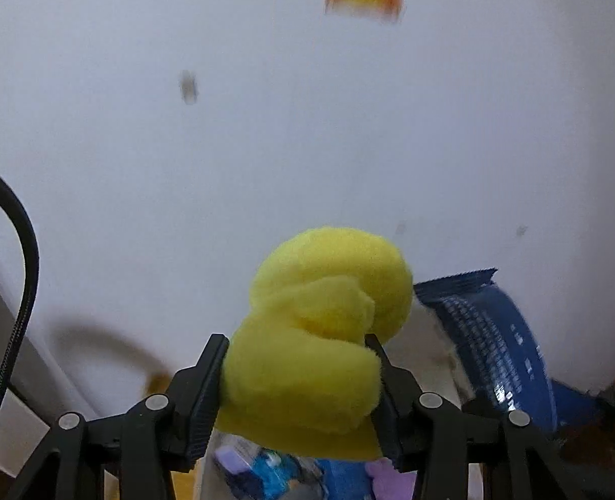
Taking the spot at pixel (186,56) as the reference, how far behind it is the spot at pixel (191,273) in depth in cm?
That's about 10.8 centimeters.

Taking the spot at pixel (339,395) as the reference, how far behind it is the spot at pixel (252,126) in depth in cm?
That's about 15.0 centimeters.

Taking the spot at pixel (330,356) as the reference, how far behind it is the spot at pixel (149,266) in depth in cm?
That's about 20.8 centimeters.

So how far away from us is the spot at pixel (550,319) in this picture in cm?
It's 31.0 centimeters away.

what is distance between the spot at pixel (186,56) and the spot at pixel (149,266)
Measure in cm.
About 20.6 centimeters.

